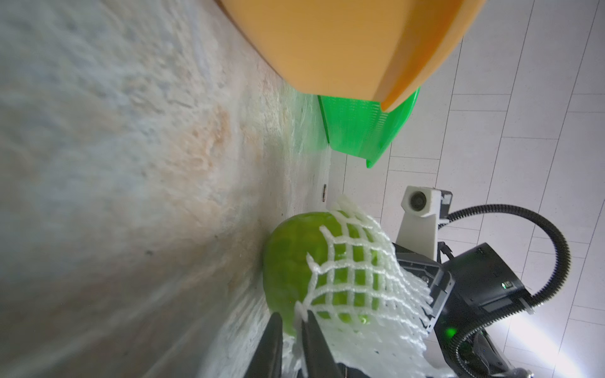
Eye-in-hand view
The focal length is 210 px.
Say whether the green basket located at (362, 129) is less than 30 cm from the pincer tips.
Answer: Yes
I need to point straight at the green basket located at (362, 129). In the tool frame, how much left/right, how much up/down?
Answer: Right: 9.5 cm; up: 3.6 cm
